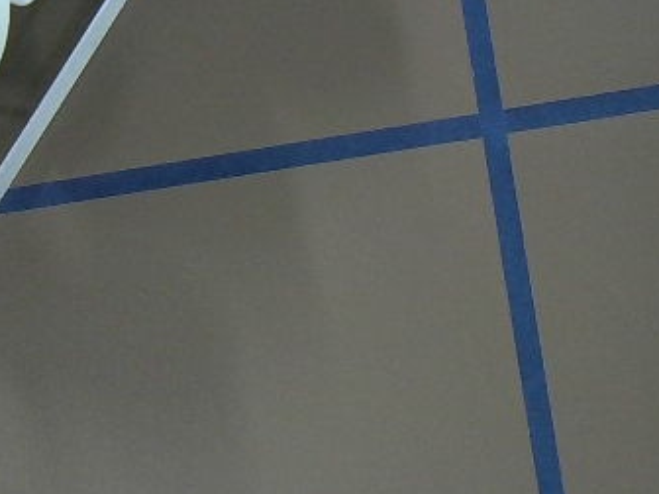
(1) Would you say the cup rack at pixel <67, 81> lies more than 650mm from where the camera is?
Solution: no
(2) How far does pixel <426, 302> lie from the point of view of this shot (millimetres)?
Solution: Maybe 370mm.
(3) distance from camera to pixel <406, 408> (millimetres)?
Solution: Somewhere near 372mm.
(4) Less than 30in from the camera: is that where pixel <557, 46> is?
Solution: yes
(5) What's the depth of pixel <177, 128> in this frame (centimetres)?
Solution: Roughly 38.2cm.
